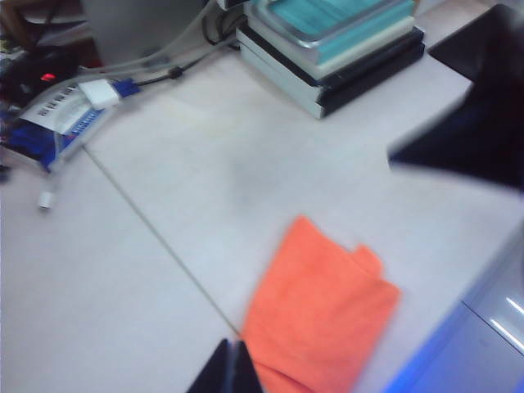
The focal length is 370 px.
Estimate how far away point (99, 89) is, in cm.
56.9
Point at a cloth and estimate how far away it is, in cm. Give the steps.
Position in the image: (322, 306)
Edges: (258, 288), (373, 349)
Size in the image = √((373 − 258)² + (349 − 288)²) = 130 px
Real size ≈ 14.6 cm
Distance from the camera = focal length × real size / size in the image = 370 × 14.6 / 130 = 41.6 cm
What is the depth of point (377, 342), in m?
0.429
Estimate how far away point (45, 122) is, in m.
0.542
